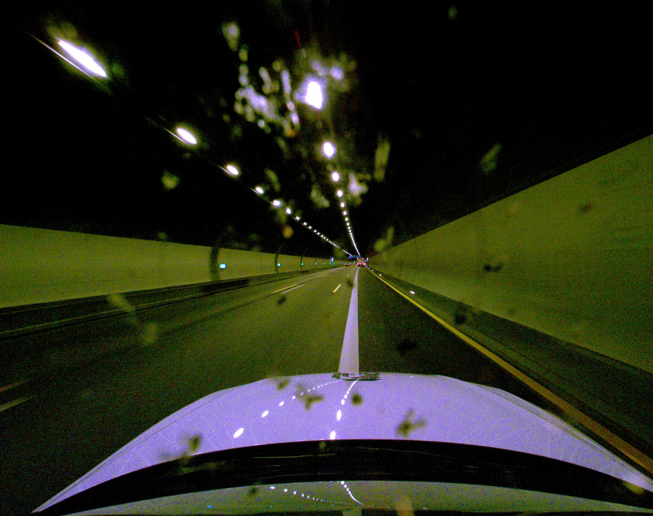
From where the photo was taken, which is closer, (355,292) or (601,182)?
(601,182)

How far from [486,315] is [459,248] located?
407 centimetres

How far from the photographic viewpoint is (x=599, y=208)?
430cm

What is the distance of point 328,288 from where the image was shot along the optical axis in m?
17.2

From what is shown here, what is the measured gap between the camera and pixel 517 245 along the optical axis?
22.2 feet

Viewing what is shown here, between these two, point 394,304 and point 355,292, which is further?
point 355,292

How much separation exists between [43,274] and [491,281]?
1707 cm

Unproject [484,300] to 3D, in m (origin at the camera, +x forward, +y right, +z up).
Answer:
(8.16, 4.62, -1.22)

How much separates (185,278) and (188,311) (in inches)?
562

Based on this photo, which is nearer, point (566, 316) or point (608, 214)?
point (608, 214)

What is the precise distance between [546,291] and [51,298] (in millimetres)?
17503

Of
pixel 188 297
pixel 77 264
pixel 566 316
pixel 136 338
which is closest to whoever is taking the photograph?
pixel 566 316

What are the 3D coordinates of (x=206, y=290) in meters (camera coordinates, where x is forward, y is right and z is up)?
(14.90, -5.79, -1.59)

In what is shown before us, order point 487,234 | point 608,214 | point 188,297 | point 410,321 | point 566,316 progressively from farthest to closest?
1. point 188,297
2. point 487,234
3. point 410,321
4. point 566,316
5. point 608,214

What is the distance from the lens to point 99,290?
15.5 metres

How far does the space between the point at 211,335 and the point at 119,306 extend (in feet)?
17.2

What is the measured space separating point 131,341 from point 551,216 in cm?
866

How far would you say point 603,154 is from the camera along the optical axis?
160 inches

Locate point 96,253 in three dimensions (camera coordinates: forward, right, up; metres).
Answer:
(15.62, -11.25, 0.23)

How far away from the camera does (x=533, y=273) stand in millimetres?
6057

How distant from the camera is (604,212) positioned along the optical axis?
13.9ft

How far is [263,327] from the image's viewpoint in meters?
7.12

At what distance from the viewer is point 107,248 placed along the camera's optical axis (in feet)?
53.0
